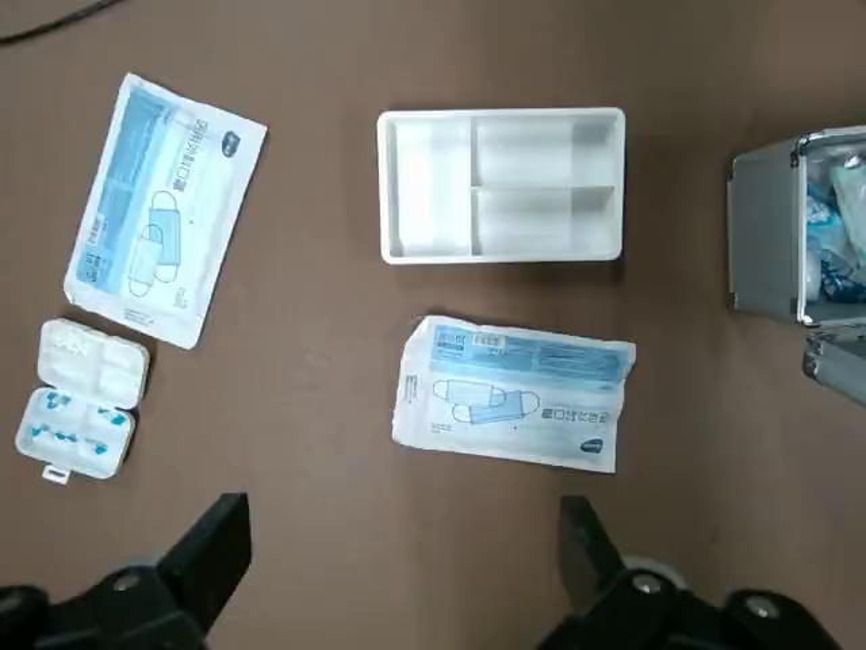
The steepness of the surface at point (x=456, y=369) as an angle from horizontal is 2°.
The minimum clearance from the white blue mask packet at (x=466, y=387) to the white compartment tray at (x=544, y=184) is 5.4 centimeters.
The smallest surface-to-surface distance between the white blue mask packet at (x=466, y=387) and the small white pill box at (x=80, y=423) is 26.4 centimeters.
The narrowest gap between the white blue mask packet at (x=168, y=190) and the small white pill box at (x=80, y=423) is 1.2 centimeters.
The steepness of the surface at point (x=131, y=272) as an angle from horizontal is 2°.
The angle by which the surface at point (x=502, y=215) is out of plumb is 90°.
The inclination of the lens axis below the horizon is 83°.
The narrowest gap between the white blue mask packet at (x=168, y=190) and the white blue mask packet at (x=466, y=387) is 20.8 centimeters.
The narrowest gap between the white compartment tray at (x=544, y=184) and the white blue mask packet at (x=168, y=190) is 11.7 centimeters.
